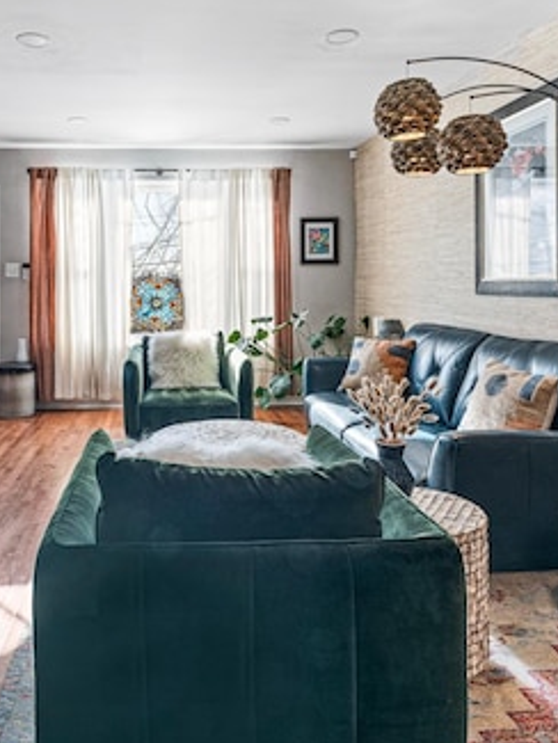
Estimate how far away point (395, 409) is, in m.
2.283
